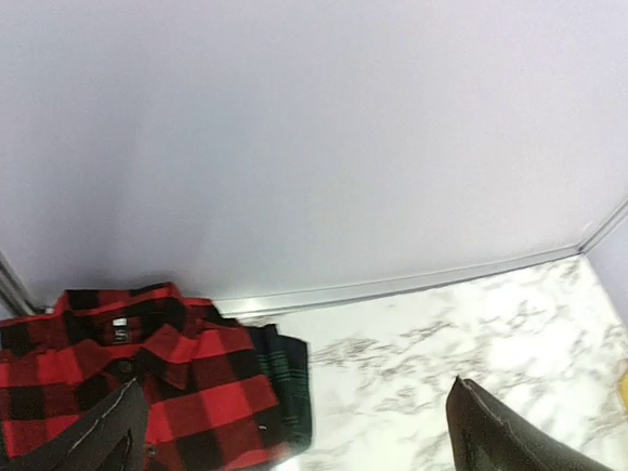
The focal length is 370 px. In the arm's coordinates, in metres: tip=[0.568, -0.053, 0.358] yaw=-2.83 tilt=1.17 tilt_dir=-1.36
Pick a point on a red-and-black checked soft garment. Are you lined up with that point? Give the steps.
Red-and-black checked soft garment: at (62, 360)
Spot straight below the gripper: (234, 460)
Gap right in the picture ≈ -0.179 m
Gap up in the picture ≈ 0.070 m
Picture right, in the arm's axes = (cos(yaw), sin(yaw)) = (cos(-2.83), sin(-2.83)) = (-0.952, -0.307)
Picture up, in the arm's axes = (-sin(yaw), cos(yaw)) = (0.307, -0.952)
Move = gap right · picture right + gap up · picture up = -0.179 · (-0.952, -0.307) + 0.070 · (0.307, -0.952) = (0.192, -0.012) m
Goal = tip + move = (0.568, -0.053) + (0.192, -0.012) = (0.760, -0.065) m
Length of the move = √(0.192² + (-0.012)²) = 0.192 m
Lined up (within 0.02 m)? 0.192 ≥ 0.02, so no
